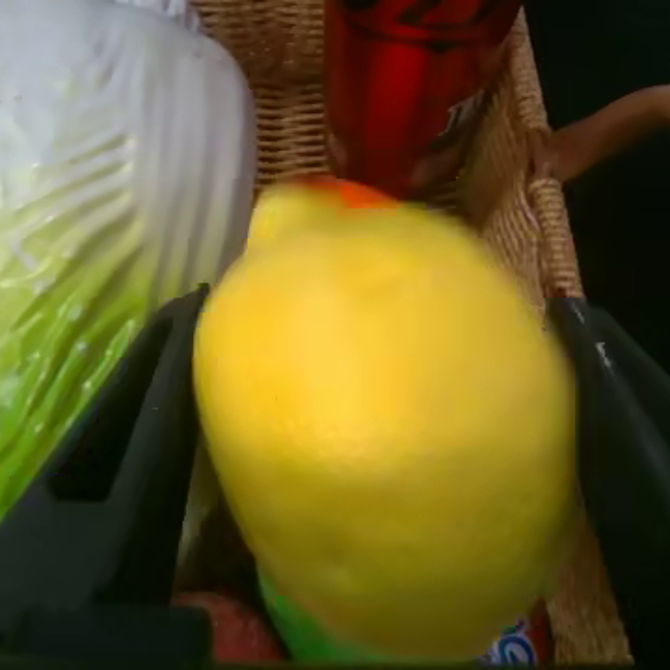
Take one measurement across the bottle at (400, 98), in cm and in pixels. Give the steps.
Real span ≈ 5.5 cm
Endpoints: (326, 98), (486, 98)
Span in the image = 486 − 326 = 160 px
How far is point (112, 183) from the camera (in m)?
0.135
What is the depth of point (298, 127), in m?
0.279
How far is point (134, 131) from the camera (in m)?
0.138
